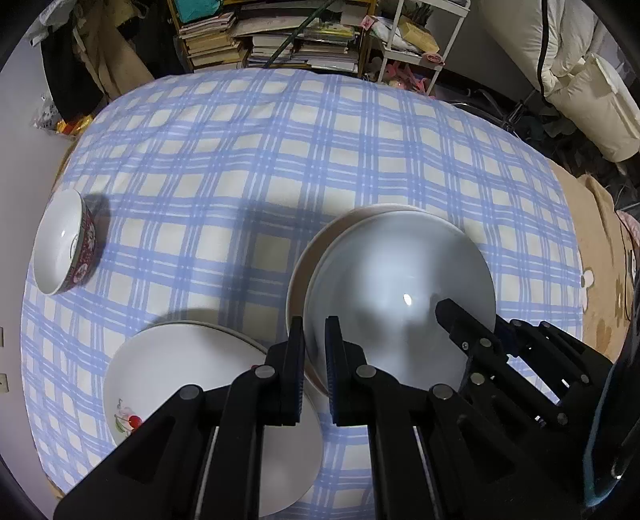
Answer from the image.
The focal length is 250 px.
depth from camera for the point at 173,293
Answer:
19.1 cm.
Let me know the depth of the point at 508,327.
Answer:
Close to 11.0 cm.
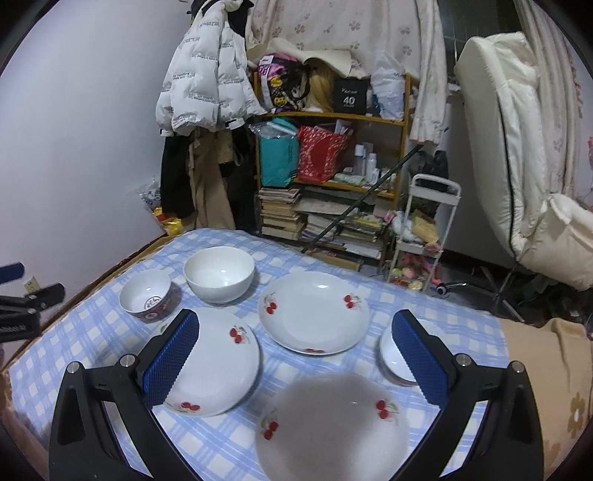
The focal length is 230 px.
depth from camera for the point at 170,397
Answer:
23.7 cm.
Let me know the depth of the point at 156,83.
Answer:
Close to 88.0 cm.
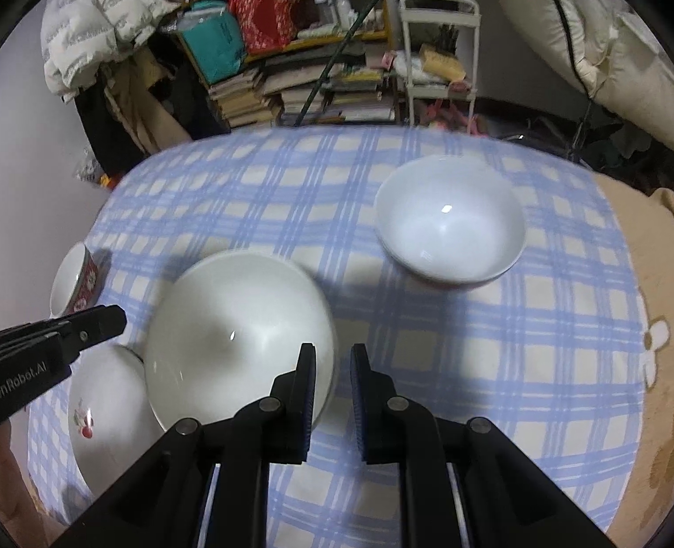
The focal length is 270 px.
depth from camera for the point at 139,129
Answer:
75.8 cm.
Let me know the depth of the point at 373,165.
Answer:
Close to 27.4 cm.
